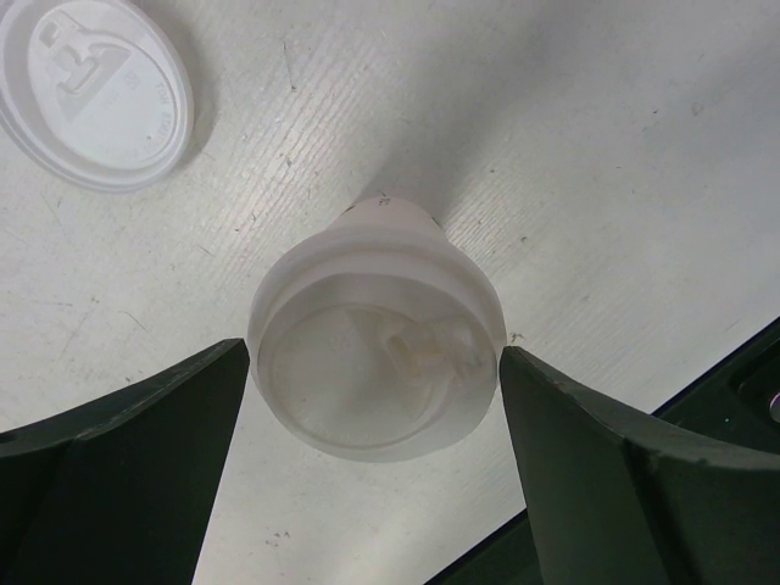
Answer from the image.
### So is the white lid at (x=95, y=94) left of the fingers, or right of them?
Left

### Tell me how much farther the gripper must advance to line up with the white lid at (x=95, y=94).
0.138 m

